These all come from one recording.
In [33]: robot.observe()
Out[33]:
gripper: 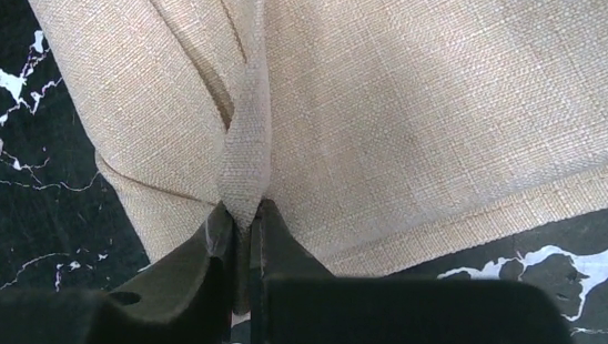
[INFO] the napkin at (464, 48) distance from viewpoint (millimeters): 132
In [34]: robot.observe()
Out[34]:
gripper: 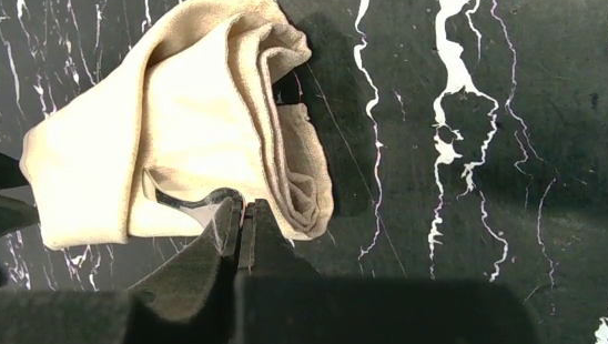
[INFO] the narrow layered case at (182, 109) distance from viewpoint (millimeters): 218
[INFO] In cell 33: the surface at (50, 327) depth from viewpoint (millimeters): 31
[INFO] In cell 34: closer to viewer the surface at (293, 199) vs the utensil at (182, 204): surface at (293, 199)
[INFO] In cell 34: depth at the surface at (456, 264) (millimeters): 207
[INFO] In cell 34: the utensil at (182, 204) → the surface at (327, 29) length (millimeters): 117
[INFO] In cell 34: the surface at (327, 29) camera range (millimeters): 209
